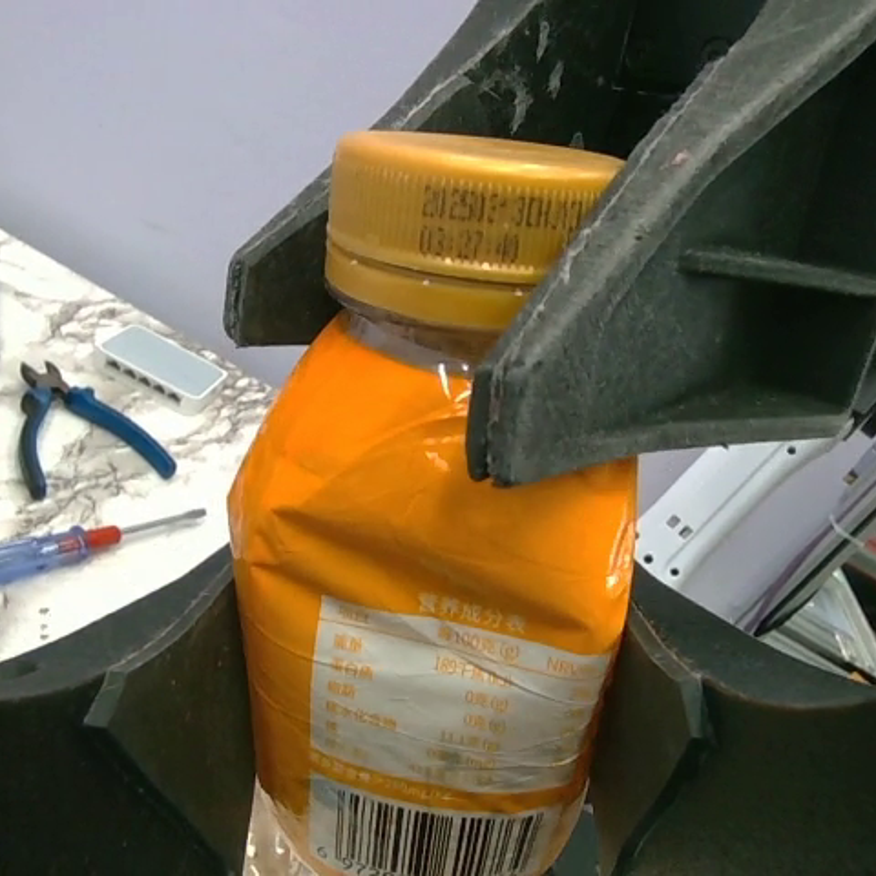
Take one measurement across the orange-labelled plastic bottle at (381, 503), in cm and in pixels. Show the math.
Physical span ≈ 5.4 cm
Opposite edges: (230, 503), (634, 503)
Apparent span = 634 - 230 = 404 px
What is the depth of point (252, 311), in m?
0.101
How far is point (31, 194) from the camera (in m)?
0.771
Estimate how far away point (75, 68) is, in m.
0.703
